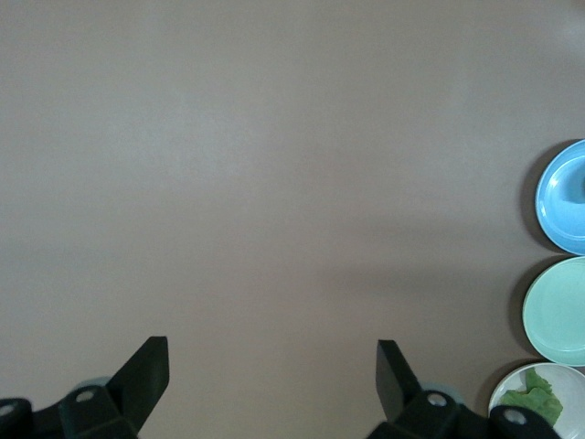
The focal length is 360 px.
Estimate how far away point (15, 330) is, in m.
0.64
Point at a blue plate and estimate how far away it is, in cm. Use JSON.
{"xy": [561, 185], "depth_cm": 59.1}
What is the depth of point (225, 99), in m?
0.59
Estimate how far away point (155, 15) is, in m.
0.58
